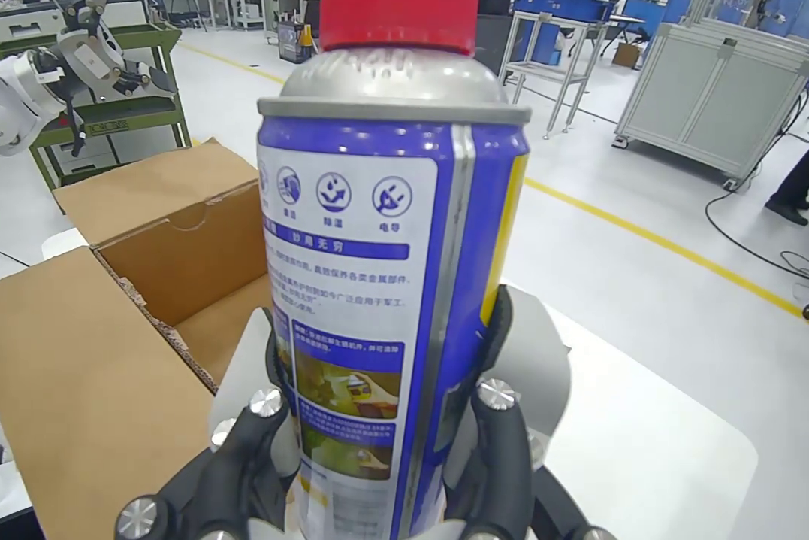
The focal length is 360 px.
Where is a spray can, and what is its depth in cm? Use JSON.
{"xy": [390, 153], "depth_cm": 6.4}
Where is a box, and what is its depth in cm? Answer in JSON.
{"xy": [107, 347], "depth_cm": 27.9}
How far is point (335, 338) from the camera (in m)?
0.084
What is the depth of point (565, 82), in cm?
252.6
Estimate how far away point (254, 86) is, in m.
3.325
